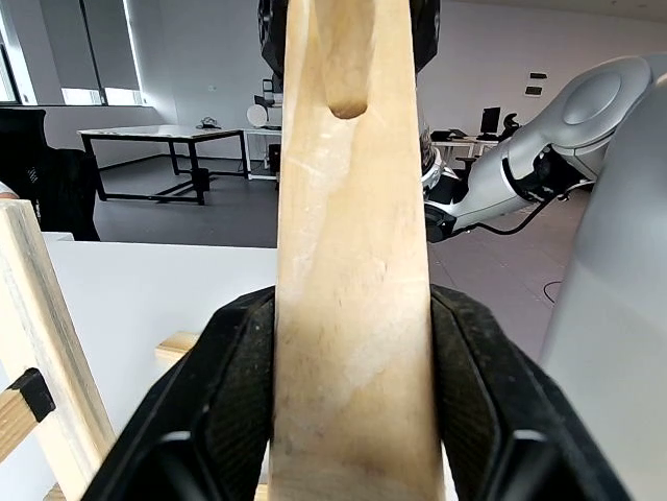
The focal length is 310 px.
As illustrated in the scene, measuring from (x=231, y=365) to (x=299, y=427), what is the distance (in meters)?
0.02

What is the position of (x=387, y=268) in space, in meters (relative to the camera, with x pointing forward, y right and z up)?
(0.078, 0.011, 0.000)

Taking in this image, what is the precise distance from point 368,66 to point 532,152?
0.979ft

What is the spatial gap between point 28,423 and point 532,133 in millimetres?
444

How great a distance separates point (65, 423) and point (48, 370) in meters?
0.04

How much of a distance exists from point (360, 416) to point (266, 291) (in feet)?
0.13

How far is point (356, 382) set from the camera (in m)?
0.07

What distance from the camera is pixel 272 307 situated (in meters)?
0.08

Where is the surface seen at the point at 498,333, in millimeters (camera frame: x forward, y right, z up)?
(64, 32, -13)

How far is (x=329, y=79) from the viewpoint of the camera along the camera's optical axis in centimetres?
8.5

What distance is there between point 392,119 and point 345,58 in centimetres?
2.0

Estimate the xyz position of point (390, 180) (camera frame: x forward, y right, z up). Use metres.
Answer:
(0.083, 0.013, 0.024)

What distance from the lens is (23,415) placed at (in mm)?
167

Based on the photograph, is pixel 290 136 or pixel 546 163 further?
pixel 546 163

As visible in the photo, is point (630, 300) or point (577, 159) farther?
point (577, 159)

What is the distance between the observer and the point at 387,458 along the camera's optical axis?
69 mm

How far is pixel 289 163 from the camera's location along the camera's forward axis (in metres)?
0.09

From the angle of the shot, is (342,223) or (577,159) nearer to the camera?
(342,223)

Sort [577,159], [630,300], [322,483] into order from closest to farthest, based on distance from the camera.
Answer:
[322,483] < [630,300] < [577,159]

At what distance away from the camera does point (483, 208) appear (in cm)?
37.0

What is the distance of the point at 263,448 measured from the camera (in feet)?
0.24

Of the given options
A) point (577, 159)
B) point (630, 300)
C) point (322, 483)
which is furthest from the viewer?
point (577, 159)

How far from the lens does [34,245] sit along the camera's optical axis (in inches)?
6.53
